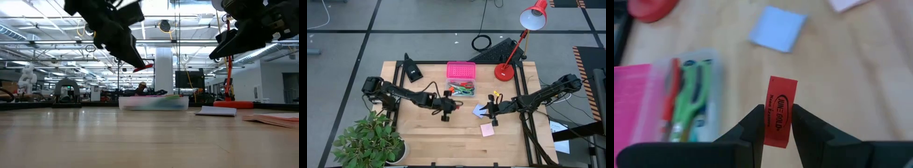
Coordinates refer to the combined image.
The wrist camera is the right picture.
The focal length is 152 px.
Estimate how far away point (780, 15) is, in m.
0.27
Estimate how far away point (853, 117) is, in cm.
18.5
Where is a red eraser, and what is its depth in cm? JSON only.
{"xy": [779, 101], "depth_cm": 10.1}
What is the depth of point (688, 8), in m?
0.36
